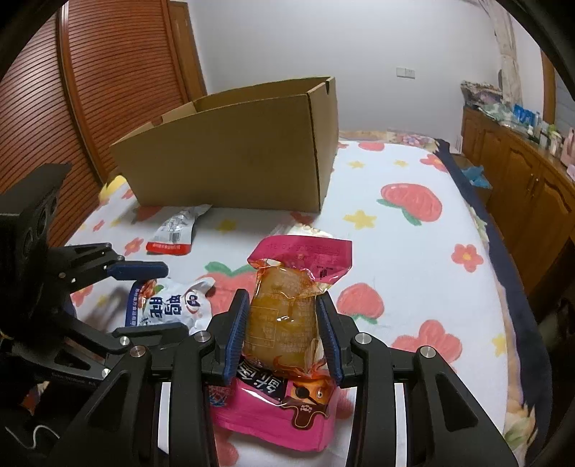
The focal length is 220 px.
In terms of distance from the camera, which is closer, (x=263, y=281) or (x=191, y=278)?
(x=263, y=281)

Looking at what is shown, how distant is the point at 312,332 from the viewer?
3.72 inches

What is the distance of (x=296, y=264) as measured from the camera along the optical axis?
109 mm

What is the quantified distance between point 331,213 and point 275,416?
19.3 cm

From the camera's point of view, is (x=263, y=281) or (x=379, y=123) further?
(x=379, y=123)

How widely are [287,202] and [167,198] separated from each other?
7.15 inches

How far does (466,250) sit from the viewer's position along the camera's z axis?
15.7 cm

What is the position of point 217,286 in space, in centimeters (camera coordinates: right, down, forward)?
(-5.6, 4.1, 18.2)

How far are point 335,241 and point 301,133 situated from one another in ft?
0.354

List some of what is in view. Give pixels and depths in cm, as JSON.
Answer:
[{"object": "pink pouch", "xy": [288, 316], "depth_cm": 9.4}]

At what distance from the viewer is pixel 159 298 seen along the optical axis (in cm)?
15.6

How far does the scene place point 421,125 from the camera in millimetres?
1560

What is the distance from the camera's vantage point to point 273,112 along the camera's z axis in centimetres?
16.1

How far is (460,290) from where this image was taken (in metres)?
0.133

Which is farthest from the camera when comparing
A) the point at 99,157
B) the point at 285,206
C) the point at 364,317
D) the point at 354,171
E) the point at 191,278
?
the point at 99,157

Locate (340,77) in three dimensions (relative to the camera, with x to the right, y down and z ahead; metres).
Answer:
(0.515, -1.414, 1.523)

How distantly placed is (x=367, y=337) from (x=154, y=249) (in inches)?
9.34

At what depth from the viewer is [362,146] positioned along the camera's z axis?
342mm
